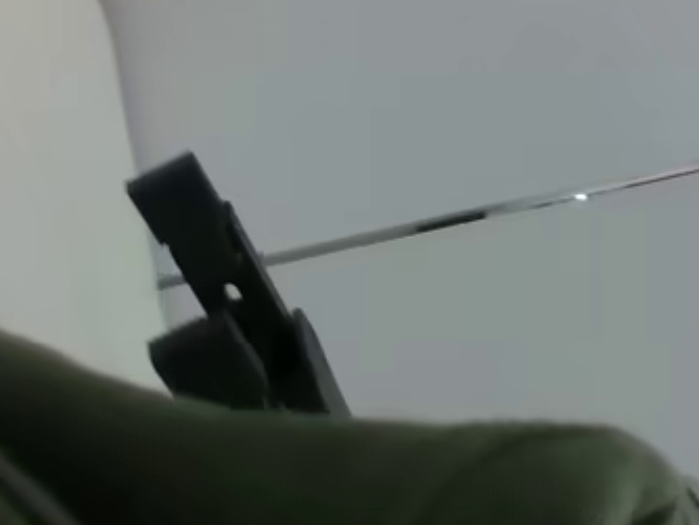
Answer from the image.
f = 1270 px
1. How far is the point at (122,195) away from the point at (30,95), in inches?
Somewhere around 5.3 inches.
2. what is distance of the point at (423,367) to the camera
[inches]
28.2 inches, roughly.
3. Which one is more distant from the lens: the point at (453,415) or the point at (107,348)?
The farther one is the point at (453,415).
4. Not the pixel distance, the real one: how far is the point at (103,176) from the point at (423,367), in inches?
About 8.1 inches apart.
5. Which of these two is further from the camera: the point at (30,95), the point at (264,245)?
That would be the point at (264,245).
6. Let me know the depth of the point at (122,195). [inches]
27.2 inches.
